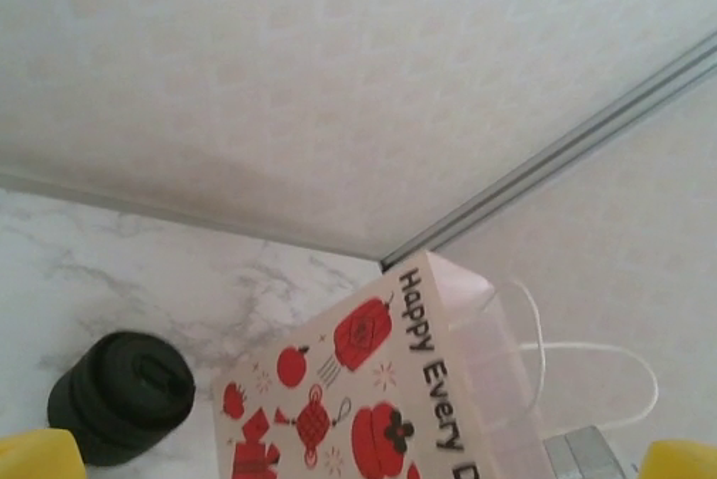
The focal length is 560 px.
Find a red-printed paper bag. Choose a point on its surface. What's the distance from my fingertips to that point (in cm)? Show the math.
Where the fingertips would meet: at (361, 464), depth ≈ 9.5 cm
Red-printed paper bag: at (371, 437), depth ≈ 40.6 cm
Ahead = object depth - fingertip depth = 40.6 - 9.5 = 31.1 cm
Right of the fingertips ≈ 1.0 cm
Down from the fingertips ≈ 7.7 cm
Distance = √(ahead² + right² + down²) = √(31.1² + 1.0² + 7.7²) = 32.1 cm
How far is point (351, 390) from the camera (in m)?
0.429
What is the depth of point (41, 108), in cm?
45.8
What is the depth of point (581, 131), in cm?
77.9
